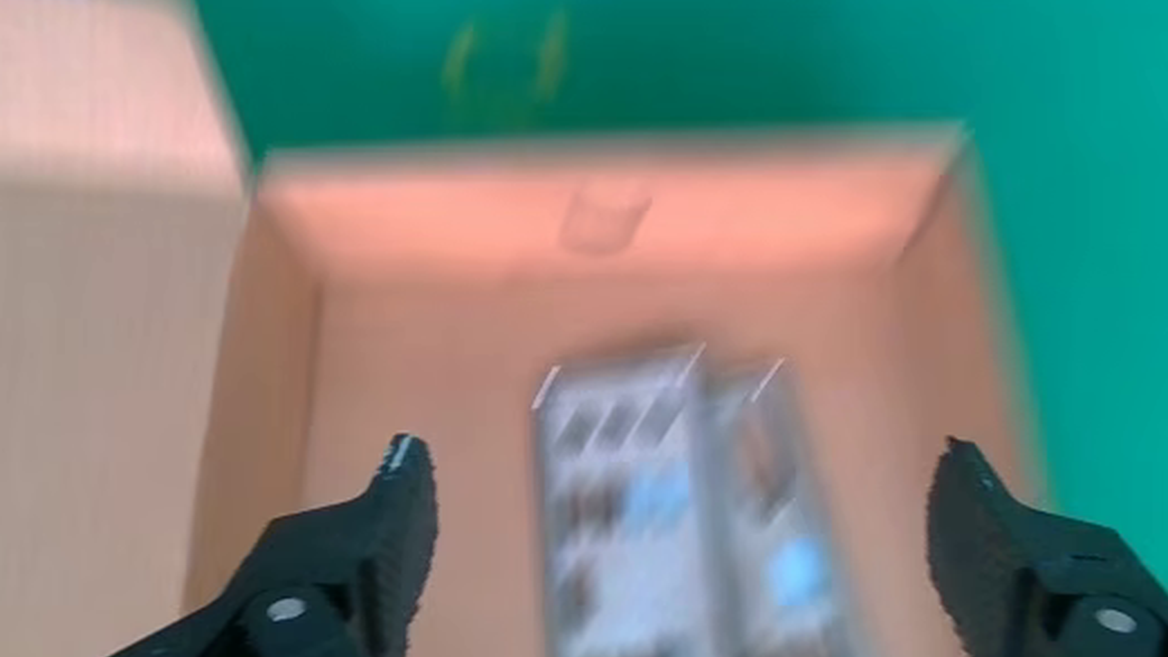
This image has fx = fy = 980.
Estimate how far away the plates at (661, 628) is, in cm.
24.3
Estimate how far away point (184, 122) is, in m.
0.226
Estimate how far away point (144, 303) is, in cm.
22.0
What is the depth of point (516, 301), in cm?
27.8
